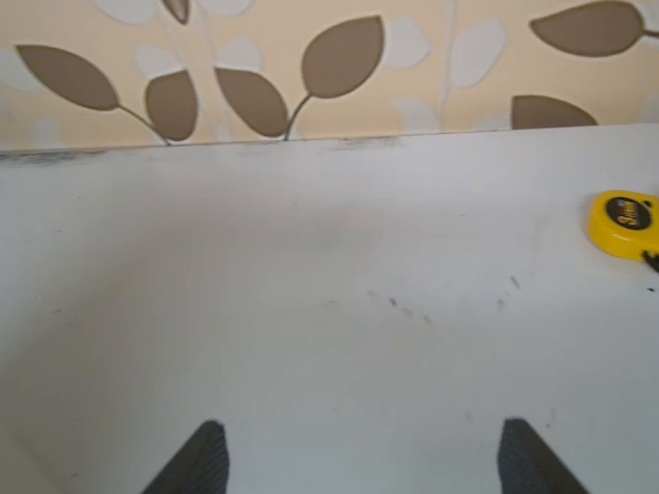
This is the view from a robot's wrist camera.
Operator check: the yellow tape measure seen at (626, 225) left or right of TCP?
right
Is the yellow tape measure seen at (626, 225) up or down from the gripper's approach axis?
down
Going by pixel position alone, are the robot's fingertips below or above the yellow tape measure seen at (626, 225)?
below
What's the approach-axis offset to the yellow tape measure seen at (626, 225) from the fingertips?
23.2 centimetres
